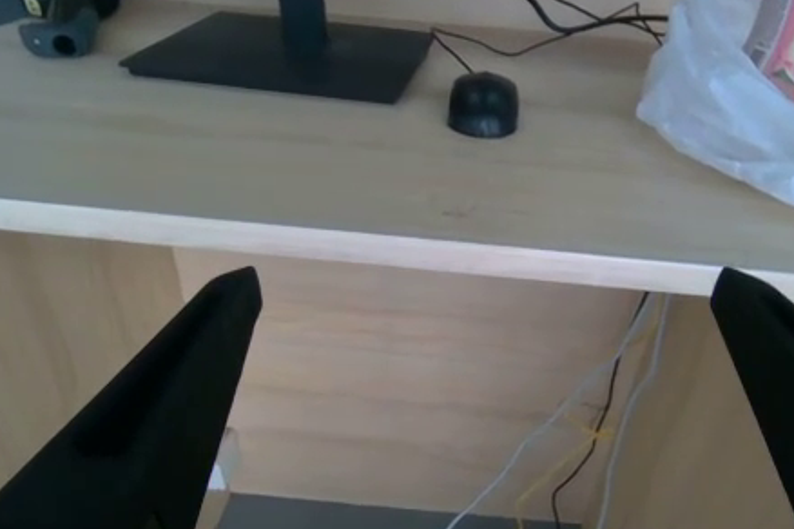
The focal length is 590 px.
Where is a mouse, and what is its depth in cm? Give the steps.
Pixel: (486, 98)
Edges: (450, 105), (517, 105)
Apparent size = 517 - 450 = 67 px
Physical size ≈ 4.7 cm
Distance from the camera = focal length * physical size / apparent size = 590 * 4.7 / 67 = 41.4 cm
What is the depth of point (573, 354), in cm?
92.0
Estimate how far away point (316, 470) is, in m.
1.16
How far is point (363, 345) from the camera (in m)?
0.94
